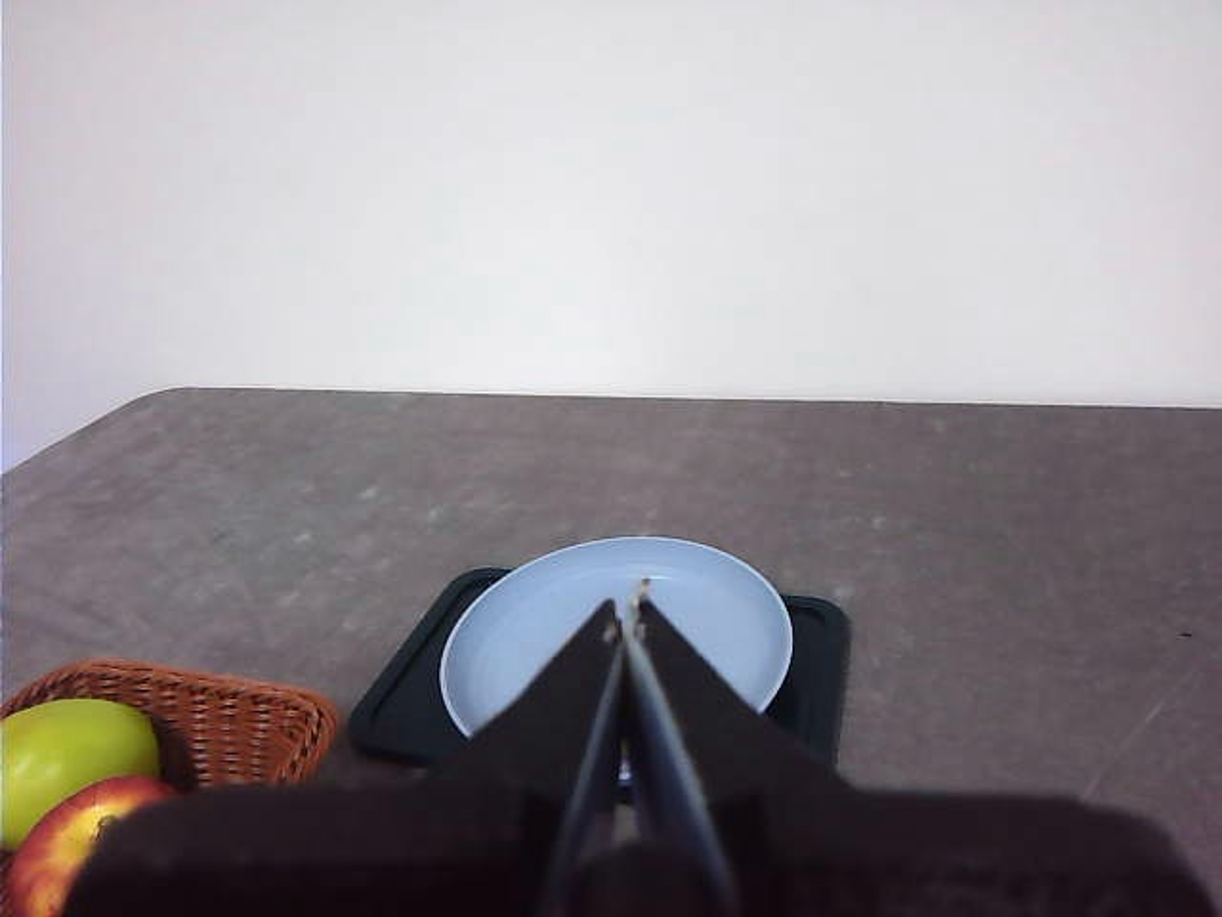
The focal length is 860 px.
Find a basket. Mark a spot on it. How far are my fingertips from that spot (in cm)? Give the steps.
Where the fingertips would meet: pixel (633, 662), depth ≈ 12.3 cm
Basket: pixel (226, 726), depth ≈ 45.2 cm
Ahead = object depth − fingertip depth = 45.2 − 12.3 = 32.9 cm
Right of the fingertips ≈ -21.0 cm
Down from the fingertips ≈ 11.2 cm
Distance = √(ahead² + right² + down²) = √(32.9² + (-21.0)² + 11.2²) = 40.6 cm
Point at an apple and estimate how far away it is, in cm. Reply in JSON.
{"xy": [48, 860], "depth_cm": 34.9}
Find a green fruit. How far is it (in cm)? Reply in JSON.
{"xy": [62, 746], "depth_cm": 40.6}
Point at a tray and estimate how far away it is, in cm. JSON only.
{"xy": [401, 721], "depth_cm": 49.4}
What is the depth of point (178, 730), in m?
0.46
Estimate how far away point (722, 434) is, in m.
0.76
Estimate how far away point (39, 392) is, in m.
1.10
